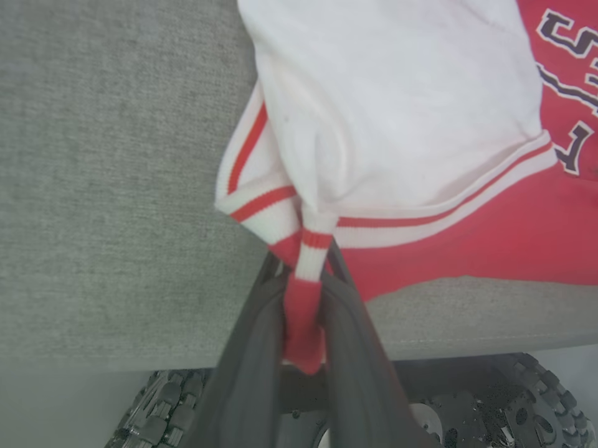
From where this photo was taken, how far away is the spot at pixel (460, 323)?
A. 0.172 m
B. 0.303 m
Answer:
A
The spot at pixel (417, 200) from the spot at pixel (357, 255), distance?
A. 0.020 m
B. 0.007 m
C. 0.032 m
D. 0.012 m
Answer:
C
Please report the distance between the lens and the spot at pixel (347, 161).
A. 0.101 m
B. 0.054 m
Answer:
A
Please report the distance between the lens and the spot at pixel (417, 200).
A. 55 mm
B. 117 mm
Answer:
B
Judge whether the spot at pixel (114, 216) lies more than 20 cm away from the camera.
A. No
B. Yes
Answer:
A
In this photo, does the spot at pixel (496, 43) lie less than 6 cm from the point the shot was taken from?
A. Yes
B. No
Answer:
B
